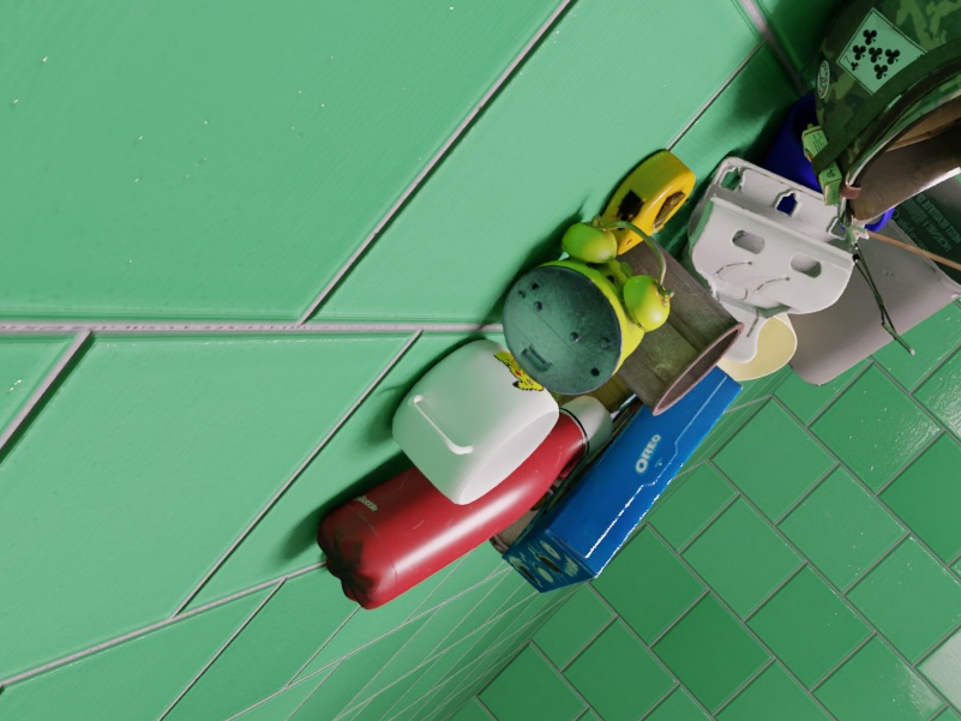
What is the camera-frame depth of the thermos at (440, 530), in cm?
80.3
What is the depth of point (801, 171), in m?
0.828
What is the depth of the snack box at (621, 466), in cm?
94.4
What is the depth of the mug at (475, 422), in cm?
69.6
